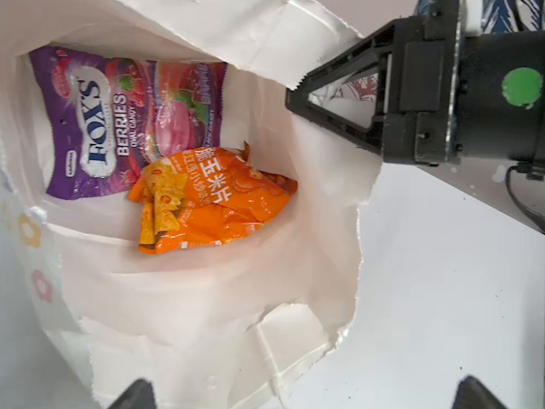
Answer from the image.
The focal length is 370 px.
Operator: How far back from the lens is the orange packet at pixel <223, 204>?
Robot: 31.0 centimeters.
Operator: How far would I have to move to get from the orange packet at pixel <223, 204> to the purple packet at pixel <97, 119> in a straight line?
Robot: 11.6 centimeters.
Operator: Need depth of the purple packet at pixel <97, 119> from the camera.
Robot: 30.1 centimeters.
